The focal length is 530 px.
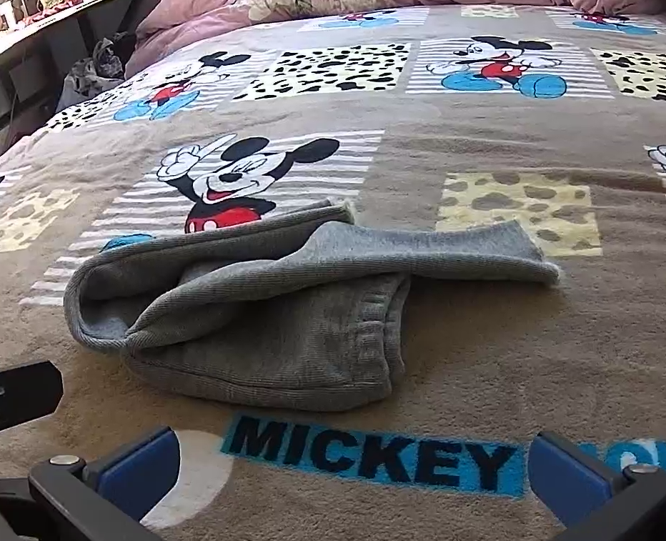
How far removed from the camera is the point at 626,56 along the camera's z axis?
0.803 meters

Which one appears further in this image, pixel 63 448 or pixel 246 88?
pixel 246 88

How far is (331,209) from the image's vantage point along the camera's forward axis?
42.3cm

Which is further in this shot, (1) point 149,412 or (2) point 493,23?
(2) point 493,23

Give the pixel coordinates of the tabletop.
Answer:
(3,38)

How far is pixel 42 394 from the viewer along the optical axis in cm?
15.2

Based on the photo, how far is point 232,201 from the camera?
1.771 feet

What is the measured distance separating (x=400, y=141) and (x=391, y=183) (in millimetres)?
94

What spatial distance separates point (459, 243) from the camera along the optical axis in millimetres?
411

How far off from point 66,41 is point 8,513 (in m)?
2.433

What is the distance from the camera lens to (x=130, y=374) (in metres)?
0.358

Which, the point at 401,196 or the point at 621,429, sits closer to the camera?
the point at 621,429

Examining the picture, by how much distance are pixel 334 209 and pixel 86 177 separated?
444 millimetres

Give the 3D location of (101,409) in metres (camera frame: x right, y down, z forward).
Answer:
(-0.162, 0.095, 0.338)

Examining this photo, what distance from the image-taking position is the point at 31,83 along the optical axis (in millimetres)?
1967

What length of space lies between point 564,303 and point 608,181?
0.195 m

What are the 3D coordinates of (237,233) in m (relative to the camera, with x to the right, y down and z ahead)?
(-0.074, -0.029, 0.409)

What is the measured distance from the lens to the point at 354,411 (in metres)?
0.311
